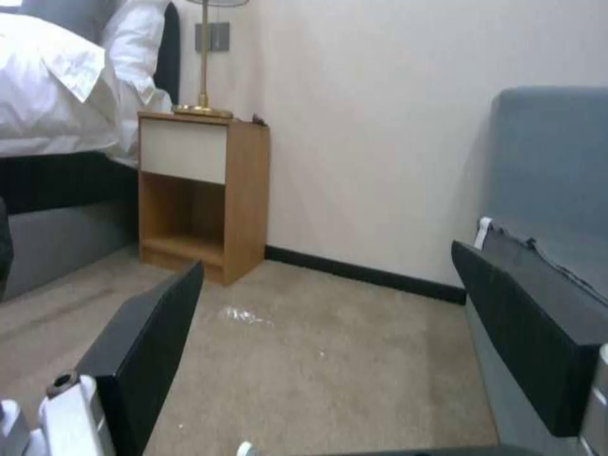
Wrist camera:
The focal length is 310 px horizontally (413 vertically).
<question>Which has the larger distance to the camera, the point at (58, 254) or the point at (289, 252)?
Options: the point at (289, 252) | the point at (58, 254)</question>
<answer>the point at (289, 252)</answer>
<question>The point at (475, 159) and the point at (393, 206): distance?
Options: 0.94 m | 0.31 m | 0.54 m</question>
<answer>0.31 m</answer>
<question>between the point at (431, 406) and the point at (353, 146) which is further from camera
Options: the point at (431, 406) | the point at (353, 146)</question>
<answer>the point at (353, 146)</answer>
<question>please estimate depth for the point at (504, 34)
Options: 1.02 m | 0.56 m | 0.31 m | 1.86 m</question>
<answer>1.02 m</answer>
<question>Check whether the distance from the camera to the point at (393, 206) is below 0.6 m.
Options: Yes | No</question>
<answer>No</answer>
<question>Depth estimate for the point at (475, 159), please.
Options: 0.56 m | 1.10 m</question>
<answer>1.10 m</answer>
